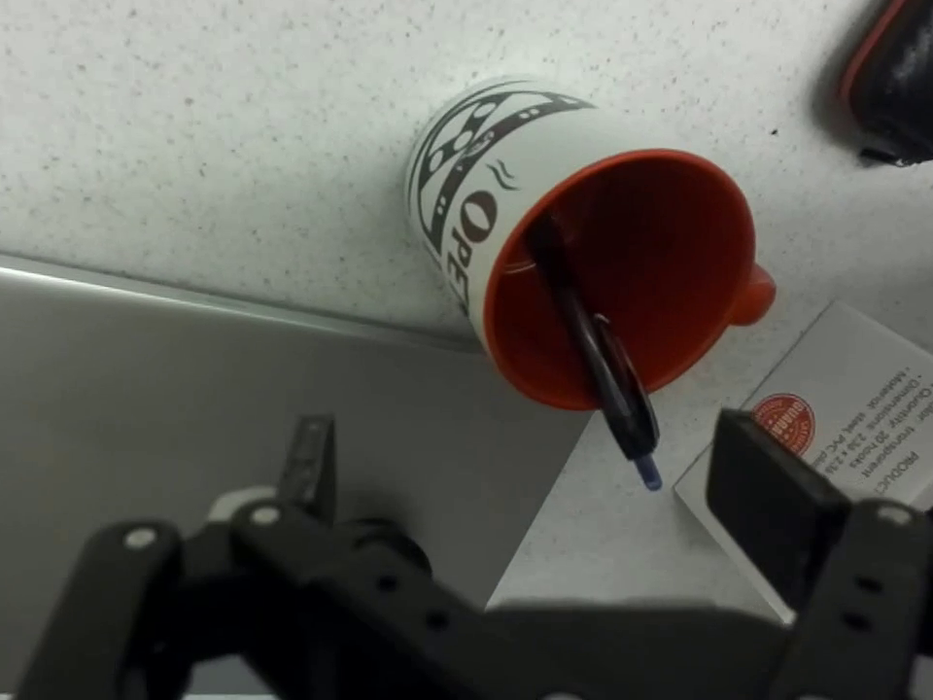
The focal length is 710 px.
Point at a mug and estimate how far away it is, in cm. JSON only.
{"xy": [524, 157], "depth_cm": 20.1}
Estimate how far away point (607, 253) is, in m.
0.265
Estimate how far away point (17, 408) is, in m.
0.271
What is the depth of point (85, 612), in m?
0.093
